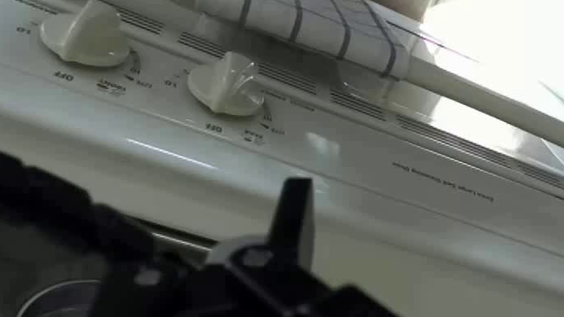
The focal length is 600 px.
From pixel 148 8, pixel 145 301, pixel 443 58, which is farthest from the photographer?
pixel 443 58

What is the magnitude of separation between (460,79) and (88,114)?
280mm

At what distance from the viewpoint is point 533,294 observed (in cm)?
38.1

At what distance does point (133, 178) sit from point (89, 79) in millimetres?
72

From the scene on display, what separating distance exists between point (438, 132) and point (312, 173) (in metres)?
0.185

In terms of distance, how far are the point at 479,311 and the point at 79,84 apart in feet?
0.928

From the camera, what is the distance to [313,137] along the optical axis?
411mm

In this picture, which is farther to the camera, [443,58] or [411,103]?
[443,58]

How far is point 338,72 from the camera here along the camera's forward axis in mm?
533

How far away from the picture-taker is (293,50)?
53.1 cm

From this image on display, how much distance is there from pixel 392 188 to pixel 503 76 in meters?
0.793

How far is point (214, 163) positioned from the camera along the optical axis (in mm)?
340

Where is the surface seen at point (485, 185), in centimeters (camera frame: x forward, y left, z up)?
(45.5, -15.9, -2.1)

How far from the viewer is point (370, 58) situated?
1.488 ft

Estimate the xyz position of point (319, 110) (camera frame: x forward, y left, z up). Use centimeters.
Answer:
(44.8, -2.8, 3.6)

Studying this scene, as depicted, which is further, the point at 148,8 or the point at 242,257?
the point at 148,8

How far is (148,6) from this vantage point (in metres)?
0.480

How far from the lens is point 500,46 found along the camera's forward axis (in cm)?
124.6

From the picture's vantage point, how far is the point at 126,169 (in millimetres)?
325

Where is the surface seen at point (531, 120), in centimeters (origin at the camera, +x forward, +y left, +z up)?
(47.5, -20.7, 3.2)

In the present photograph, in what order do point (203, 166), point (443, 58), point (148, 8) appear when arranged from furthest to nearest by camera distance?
1. point (443, 58)
2. point (148, 8)
3. point (203, 166)

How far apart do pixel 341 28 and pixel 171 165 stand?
0.622 feet

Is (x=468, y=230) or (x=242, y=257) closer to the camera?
(x=242, y=257)
